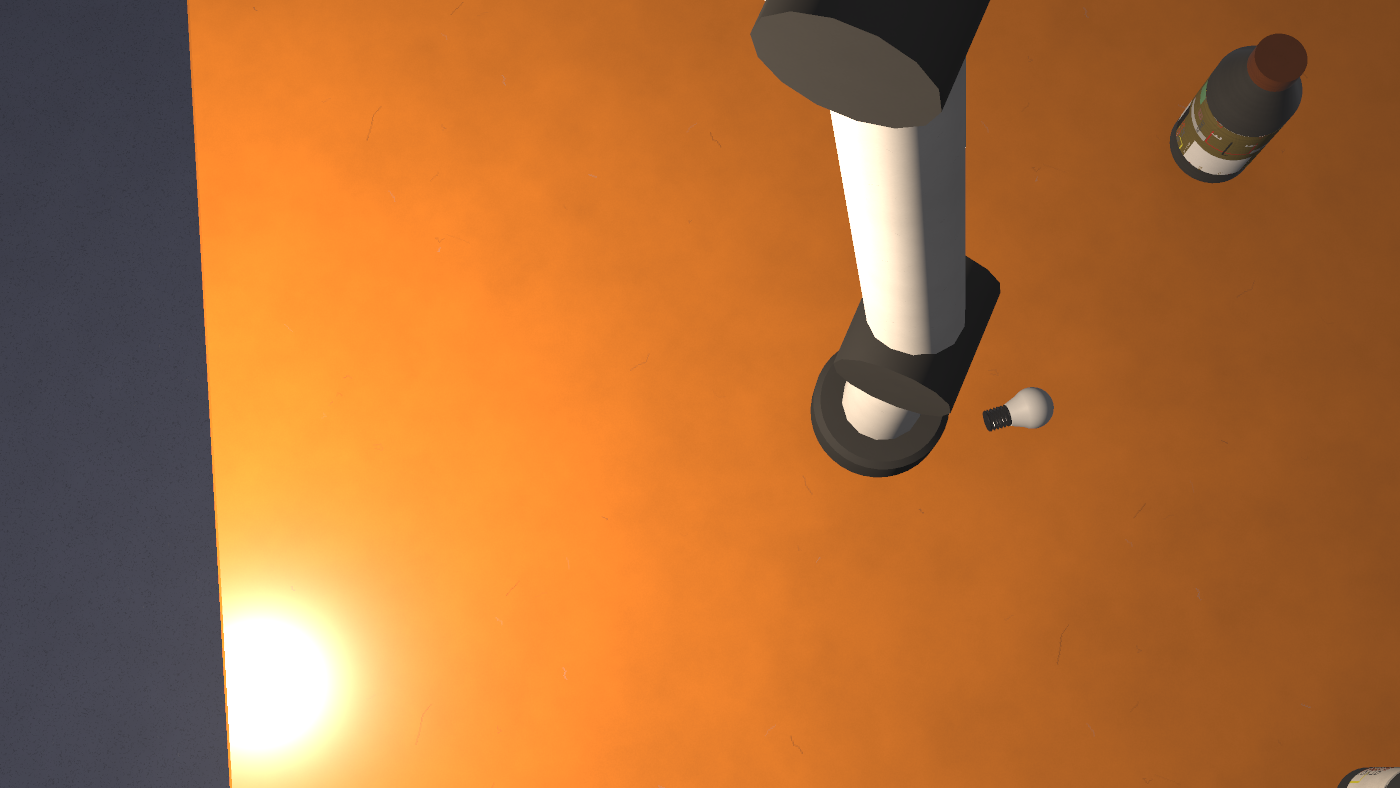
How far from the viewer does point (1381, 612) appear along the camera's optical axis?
963mm

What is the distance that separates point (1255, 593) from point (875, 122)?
0.58 m

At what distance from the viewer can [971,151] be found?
1.03m

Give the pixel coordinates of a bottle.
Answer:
[1239,109]

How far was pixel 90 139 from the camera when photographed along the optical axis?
192.5 centimetres

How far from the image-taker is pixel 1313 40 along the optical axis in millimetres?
1049

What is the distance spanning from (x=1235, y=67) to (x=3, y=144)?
152.5cm

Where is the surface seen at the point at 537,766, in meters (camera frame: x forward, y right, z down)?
(0.945, -0.096, 0.221)

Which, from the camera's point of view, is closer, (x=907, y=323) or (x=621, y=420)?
(x=907, y=323)

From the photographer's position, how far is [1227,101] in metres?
0.94

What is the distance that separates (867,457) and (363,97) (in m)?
0.41

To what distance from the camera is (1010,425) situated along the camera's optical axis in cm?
97.7

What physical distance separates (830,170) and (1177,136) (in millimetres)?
221

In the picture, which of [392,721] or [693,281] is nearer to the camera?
[392,721]

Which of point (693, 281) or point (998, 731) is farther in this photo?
point (693, 281)

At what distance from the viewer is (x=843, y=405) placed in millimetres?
955

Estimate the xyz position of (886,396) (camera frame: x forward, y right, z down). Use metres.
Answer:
(0.811, 0.095, 0.001)

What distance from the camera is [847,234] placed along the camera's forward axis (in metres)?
1.02
